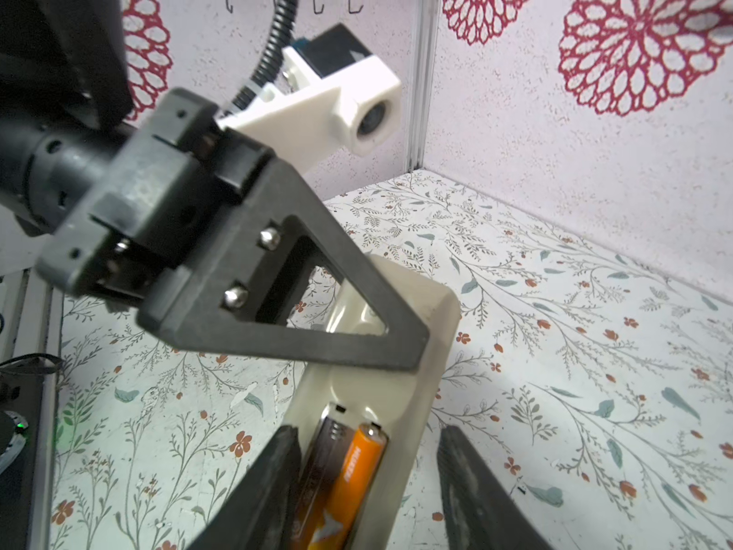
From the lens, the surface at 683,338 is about 358 mm away.
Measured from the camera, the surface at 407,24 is 632 mm away.
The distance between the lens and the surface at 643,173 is 464 mm.
